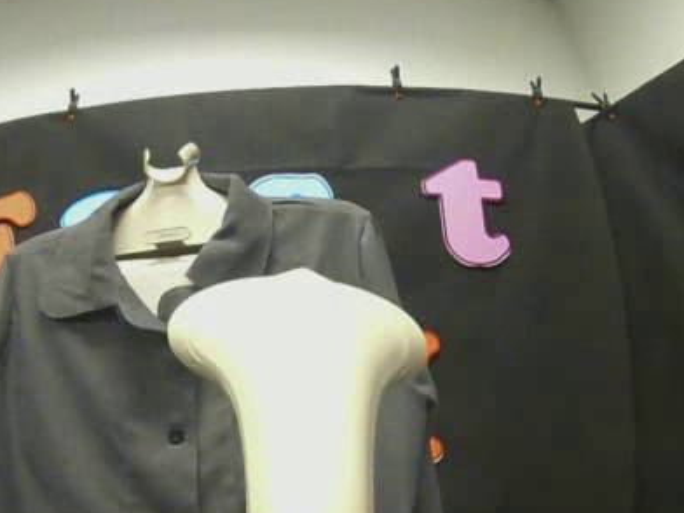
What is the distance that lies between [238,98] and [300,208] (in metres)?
0.877

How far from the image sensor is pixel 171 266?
21.07 inches

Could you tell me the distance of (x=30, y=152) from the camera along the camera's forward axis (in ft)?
4.087

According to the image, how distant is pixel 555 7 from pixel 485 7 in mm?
362

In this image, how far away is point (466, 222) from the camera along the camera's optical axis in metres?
1.247

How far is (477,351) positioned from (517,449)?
0.811 feet

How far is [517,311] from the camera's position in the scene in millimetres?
1185

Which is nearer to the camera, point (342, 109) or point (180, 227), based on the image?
point (180, 227)

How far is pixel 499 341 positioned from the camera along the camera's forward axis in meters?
1.159

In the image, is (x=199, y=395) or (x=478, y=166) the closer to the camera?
(x=199, y=395)

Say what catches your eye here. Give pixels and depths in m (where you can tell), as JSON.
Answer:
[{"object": "dark grey button-up shirt", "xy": [91, 452], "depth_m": 0.443}, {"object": "hanger", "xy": [171, 210]}]

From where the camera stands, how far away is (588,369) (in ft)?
3.676

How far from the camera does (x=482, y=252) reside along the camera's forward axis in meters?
1.223

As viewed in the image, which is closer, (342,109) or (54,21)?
(342,109)

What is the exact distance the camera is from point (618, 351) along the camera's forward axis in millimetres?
1131

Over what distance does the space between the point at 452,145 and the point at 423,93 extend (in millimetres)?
190

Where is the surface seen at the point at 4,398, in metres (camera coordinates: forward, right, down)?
(0.450, -0.314, 0.133)

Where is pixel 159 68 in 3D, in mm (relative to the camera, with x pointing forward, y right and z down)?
(1501, -491, -640)
